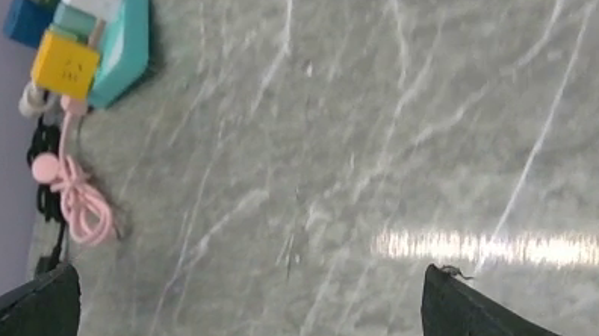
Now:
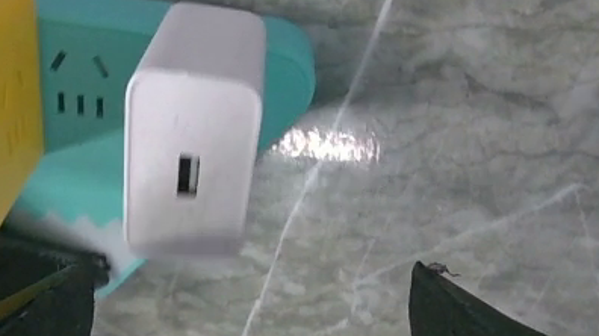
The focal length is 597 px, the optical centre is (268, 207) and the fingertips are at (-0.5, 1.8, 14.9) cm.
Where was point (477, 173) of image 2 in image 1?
[587, 258]
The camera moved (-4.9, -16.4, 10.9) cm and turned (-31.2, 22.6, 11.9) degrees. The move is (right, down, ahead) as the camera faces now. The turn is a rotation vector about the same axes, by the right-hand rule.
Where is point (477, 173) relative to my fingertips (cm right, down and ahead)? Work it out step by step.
Match in image 1: (587, 258)
Lens distortion: small
Without the rotation = (587, 258) rotated by (31.2, -22.6, -11.9) degrees = (312, -122)
Shift in y = -122 - 173 = -295 px
Pixels from centre = -122 - 207 = -329 px
Depth = (focal length * move down - pixels from centre * move ahead) / shift = (597 * (-16.4) - (-329) * 10.9) / (-295) = (-9790.8 - (-3586.1)) / (-295) = -6204.7 / (-295) = 21.0 cm
Right of the camera = (x - centre x) * depth / focal length = (477 - 268) * 21.0 / 597 = 7.4 cm
Down from the camera = (y - centre y) * depth / focal length = (173 - 207) * 21.0 / 597 = -1.2 cm
From the fingertips = (right, down, depth) - fingertips = (7.4, -1.2, 21.0) - (-0.5, 1.8, 14.9) = (7.9, -3.0, 6.1) cm
Between the fingers? no
